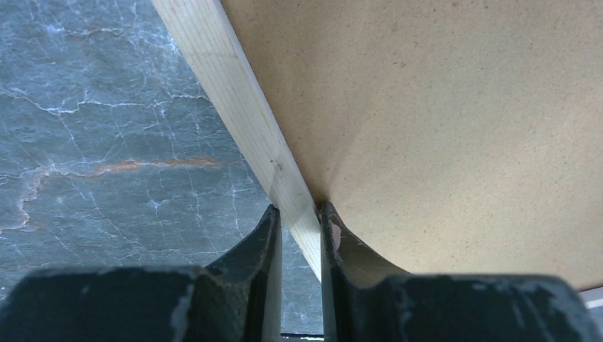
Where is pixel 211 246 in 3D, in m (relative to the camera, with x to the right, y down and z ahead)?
(-0.054, 0.043, 0.176)

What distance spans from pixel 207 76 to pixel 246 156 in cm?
3.7

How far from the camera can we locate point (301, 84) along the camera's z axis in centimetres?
11.7

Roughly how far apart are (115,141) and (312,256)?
99 millimetres

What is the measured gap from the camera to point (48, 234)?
0.157 m

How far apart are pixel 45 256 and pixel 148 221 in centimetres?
6.4

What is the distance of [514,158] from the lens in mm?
147

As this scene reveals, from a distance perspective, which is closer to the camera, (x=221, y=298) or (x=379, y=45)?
(x=221, y=298)

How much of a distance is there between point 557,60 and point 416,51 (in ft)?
0.190

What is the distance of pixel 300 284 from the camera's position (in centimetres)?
10.8

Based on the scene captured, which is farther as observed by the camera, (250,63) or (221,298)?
(250,63)

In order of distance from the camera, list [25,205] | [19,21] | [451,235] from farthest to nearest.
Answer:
[451,235] > [25,205] > [19,21]

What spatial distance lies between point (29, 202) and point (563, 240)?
29.6 centimetres

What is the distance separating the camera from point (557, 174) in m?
0.155

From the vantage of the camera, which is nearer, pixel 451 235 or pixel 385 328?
pixel 385 328

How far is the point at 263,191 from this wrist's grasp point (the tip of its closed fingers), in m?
0.022

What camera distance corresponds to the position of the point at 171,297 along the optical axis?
3.2cm

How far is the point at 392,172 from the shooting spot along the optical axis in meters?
0.148

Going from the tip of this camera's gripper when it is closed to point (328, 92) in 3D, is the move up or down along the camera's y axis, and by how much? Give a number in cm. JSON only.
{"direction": "up", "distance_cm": 4.9}

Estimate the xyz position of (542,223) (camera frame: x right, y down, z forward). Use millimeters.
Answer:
(138, 30, 178)

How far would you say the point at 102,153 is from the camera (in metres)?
0.130

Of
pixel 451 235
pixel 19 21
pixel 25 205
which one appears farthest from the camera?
pixel 451 235

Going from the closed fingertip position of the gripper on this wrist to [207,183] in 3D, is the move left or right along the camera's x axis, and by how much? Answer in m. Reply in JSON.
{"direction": "left", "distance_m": 0.045}

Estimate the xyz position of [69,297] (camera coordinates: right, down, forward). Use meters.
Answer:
(-0.025, 0.013, 0.033)

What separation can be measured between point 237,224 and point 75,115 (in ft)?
0.287

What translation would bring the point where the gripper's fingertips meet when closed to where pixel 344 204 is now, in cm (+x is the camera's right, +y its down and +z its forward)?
(2.2, -0.2, 1.0)

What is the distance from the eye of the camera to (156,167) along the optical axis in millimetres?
138
